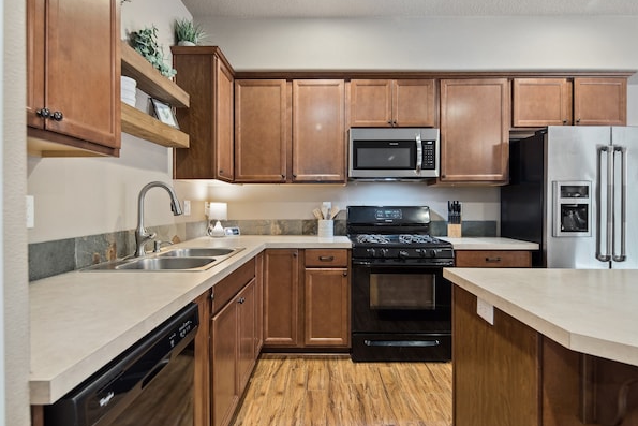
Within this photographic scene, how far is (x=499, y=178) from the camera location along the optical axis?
118 inches

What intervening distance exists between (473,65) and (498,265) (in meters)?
1.68

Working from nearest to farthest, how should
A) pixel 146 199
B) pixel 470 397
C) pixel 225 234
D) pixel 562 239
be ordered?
pixel 470 397
pixel 146 199
pixel 562 239
pixel 225 234

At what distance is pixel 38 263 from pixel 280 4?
248 centimetres

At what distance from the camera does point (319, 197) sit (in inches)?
133

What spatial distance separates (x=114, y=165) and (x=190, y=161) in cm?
73

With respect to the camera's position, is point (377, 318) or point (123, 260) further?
point (377, 318)

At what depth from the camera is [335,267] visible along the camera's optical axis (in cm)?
279

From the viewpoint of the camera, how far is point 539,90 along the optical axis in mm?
2965

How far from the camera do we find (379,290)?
2759mm

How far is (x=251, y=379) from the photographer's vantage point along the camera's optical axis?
8.12 ft

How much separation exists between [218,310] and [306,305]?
126 centimetres

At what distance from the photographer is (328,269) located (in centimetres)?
279

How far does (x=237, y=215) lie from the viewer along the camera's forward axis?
336 centimetres

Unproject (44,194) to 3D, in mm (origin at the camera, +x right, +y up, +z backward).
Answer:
(-1088, 73, -1416)

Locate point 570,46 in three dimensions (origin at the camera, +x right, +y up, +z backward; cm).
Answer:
(214, 141, -297)

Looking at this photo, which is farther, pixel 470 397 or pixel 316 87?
pixel 316 87

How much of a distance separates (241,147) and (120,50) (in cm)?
161

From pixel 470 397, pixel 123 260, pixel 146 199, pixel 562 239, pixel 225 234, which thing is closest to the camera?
pixel 470 397

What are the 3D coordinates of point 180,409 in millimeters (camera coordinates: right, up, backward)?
(-453, -642, -1177)

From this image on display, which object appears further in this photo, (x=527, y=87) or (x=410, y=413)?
(x=527, y=87)

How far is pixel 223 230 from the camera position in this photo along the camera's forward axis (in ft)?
10.2

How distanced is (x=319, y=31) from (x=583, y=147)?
227 cm
